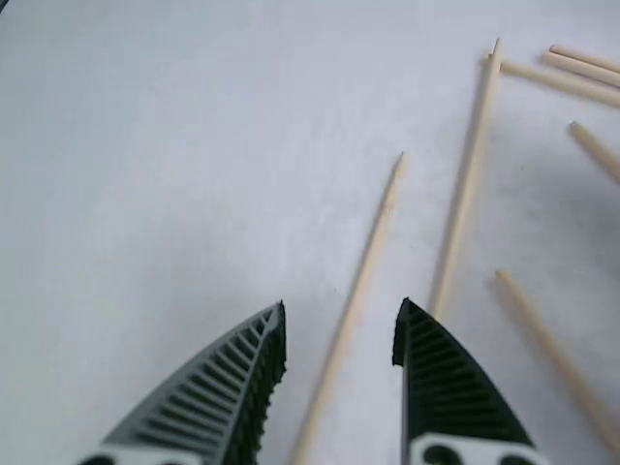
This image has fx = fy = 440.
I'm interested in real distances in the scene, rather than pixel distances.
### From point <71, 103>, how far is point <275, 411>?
28.3 cm.

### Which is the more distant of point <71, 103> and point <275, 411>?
Point <71, 103>.

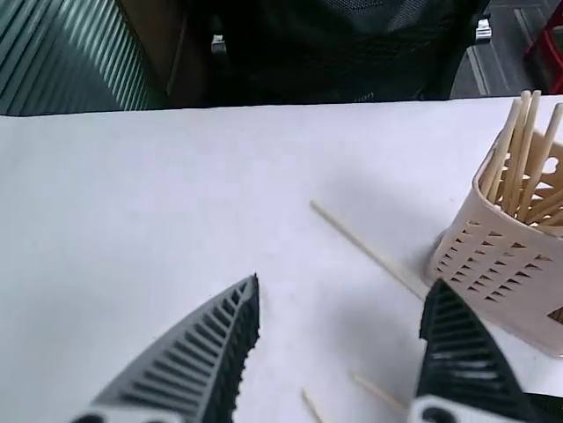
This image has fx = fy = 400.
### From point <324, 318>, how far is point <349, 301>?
3.0 cm.

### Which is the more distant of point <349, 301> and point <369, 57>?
Point <369, 57>.

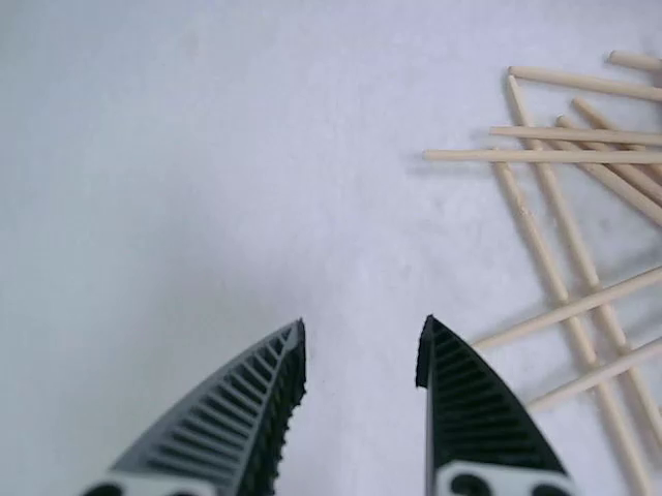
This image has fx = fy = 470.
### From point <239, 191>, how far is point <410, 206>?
9.9 cm.

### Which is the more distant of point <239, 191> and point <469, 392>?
Point <239, 191>.

